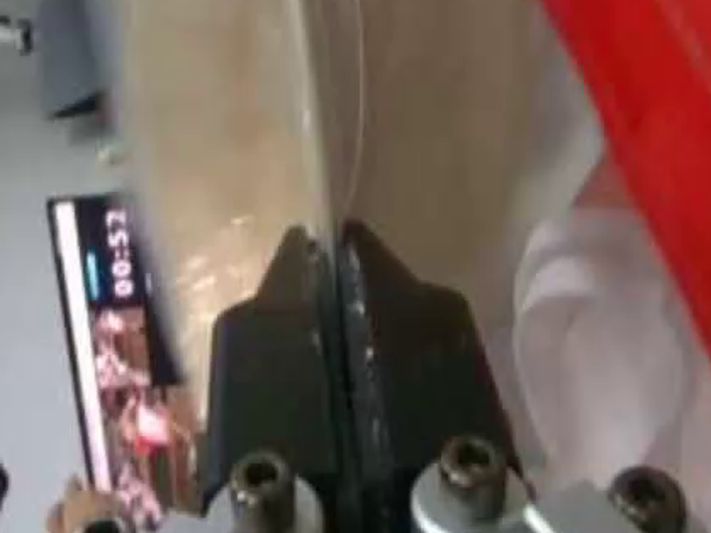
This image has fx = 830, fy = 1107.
In camera coordinates, pixel 5,182 has a depth of 4.06 m.
The depth offset of pixel 70,65 relative to pixel 133,323 is 0.73 m.
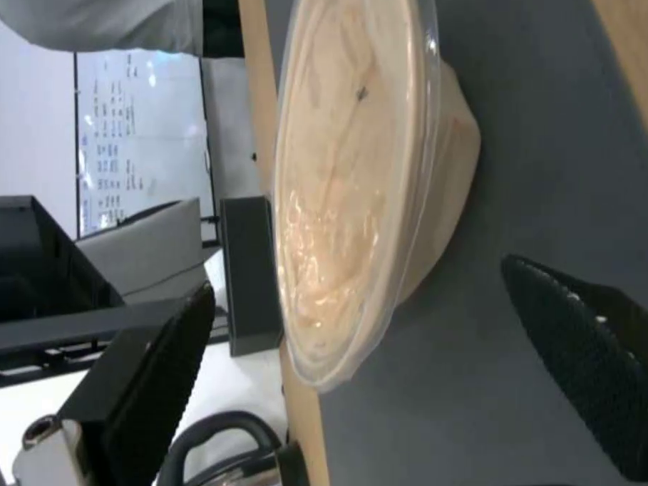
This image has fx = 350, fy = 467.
In camera coordinates, pixel 495,143 has a depth of 0.15 m.
The depth offset of pixel 249,396 relative to pixel 365,448 is 0.35 m.
